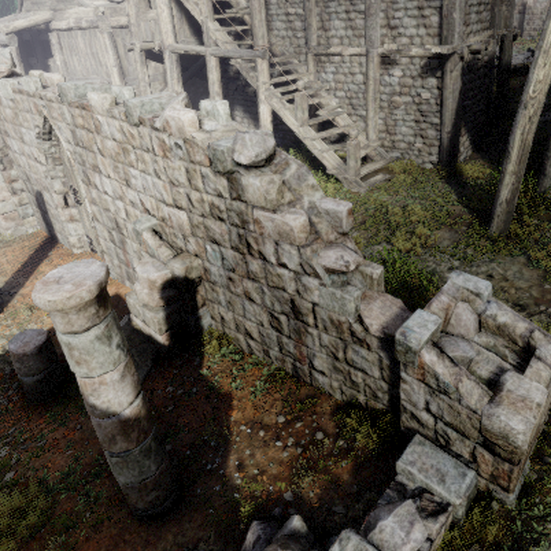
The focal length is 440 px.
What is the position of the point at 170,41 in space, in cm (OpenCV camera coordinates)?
(-360, -824, 1539)

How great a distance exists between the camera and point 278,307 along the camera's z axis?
643 cm

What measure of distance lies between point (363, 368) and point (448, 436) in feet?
4.57

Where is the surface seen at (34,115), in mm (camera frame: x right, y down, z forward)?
(-5253, -3583, 10227)

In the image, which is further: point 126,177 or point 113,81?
point 113,81

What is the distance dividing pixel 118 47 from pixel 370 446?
21.0m

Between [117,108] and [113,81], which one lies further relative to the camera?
[113,81]

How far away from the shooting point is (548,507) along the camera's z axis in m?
4.28

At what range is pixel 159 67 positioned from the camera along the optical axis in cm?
2164

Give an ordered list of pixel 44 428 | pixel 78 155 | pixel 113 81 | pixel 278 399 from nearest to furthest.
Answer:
pixel 278 399 → pixel 44 428 → pixel 78 155 → pixel 113 81

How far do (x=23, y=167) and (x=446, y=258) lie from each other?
1118 cm

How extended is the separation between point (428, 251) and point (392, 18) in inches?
281

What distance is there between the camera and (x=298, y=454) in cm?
577

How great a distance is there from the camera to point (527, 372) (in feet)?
14.1

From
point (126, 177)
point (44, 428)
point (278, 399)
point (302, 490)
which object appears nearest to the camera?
point (302, 490)

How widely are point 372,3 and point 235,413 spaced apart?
1129 centimetres

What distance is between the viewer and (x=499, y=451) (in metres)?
4.15

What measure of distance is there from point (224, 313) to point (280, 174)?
2.98m

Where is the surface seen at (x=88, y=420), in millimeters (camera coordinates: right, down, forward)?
(-2797, 2178, 7328)

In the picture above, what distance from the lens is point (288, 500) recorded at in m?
5.19

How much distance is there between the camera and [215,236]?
6.78 meters

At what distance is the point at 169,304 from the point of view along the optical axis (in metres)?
7.80

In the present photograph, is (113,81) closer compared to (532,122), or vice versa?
(532,122)
